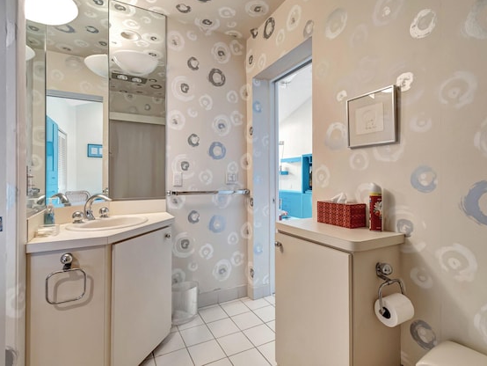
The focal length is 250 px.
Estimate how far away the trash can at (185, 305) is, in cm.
193.0
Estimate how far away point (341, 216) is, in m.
1.204
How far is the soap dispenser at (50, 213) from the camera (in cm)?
137.5
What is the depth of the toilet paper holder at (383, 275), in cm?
99.6
